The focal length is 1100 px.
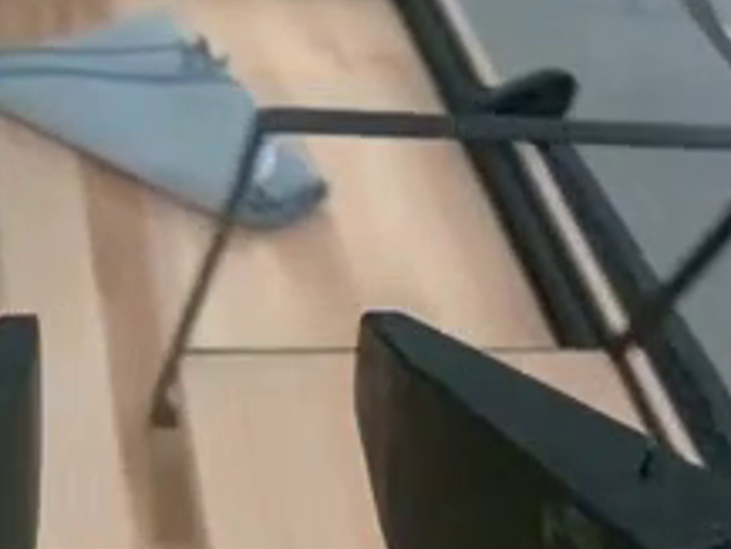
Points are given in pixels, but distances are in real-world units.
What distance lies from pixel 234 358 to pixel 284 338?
0.074 meters

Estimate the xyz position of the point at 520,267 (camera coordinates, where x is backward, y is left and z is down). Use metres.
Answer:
(-0.608, -0.076, -0.005)

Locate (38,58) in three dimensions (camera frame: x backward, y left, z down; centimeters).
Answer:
(-55.1, 17.0, -11.3)

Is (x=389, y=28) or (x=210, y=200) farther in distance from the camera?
(x=389, y=28)

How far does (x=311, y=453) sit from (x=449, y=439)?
1.164 ft

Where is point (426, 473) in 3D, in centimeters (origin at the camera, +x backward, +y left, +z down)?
(-9.5, -0.4, 1.6)

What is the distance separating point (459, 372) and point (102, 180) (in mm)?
478

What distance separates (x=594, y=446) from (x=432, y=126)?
0.293m

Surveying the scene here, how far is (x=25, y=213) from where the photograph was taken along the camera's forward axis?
519 mm

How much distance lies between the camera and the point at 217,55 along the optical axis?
63.7 cm

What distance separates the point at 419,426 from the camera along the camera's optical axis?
3.78 inches

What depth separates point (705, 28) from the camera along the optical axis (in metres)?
2.439

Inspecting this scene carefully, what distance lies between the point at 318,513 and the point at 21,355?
1.124 ft

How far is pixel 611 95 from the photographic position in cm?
226.7

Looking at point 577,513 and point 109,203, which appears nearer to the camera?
point 577,513

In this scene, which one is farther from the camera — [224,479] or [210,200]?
[210,200]

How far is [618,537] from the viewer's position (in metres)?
0.071

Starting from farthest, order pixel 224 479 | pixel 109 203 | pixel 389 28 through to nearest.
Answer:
pixel 389 28, pixel 109 203, pixel 224 479

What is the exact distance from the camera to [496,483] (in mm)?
84

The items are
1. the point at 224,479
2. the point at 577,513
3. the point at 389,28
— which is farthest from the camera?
the point at 389,28

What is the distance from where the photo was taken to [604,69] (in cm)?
231.8

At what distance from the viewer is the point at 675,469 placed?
80 millimetres

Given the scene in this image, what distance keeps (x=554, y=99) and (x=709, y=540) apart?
0.613 metres
